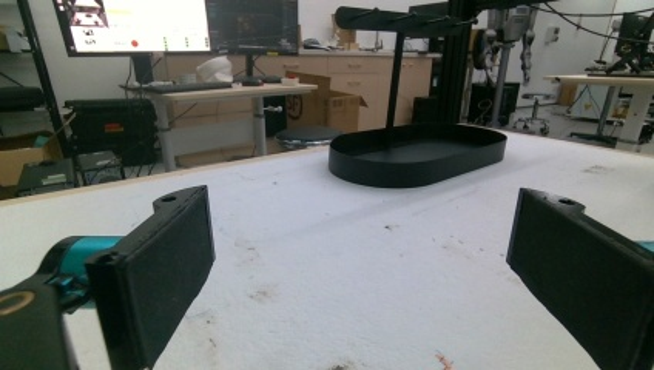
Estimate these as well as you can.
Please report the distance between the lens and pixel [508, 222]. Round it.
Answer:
30 cm
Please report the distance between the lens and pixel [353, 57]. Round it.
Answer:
281 cm
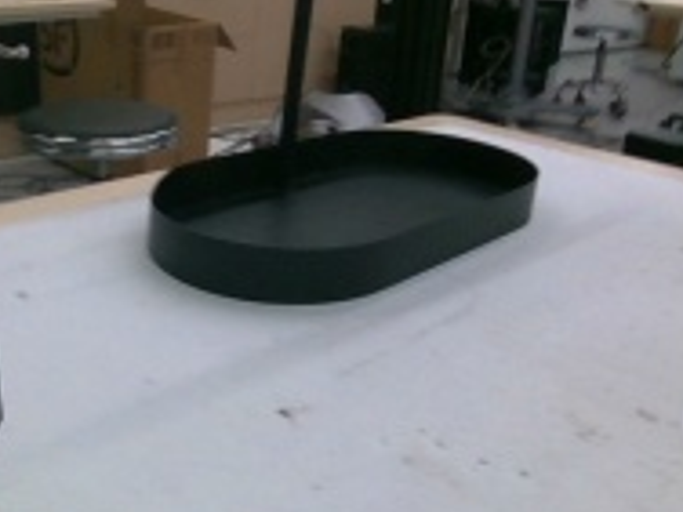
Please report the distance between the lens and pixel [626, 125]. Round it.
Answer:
368 cm
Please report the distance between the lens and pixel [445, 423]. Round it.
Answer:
31 cm
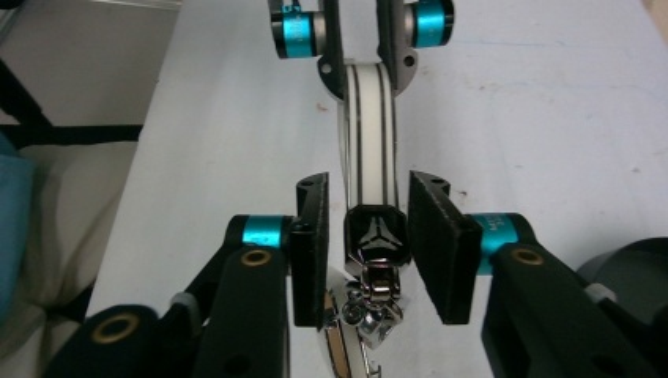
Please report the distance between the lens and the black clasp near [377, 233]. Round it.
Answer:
9 cm
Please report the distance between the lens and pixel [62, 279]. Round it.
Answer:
35 cm
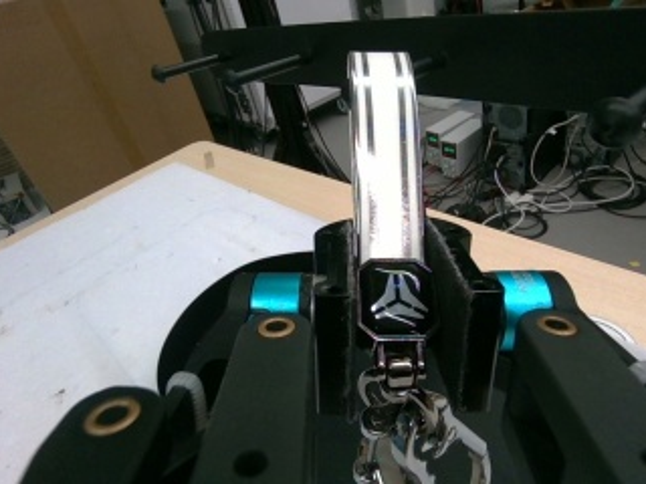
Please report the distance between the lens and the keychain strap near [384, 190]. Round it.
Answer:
10 cm
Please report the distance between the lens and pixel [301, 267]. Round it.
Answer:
34 cm
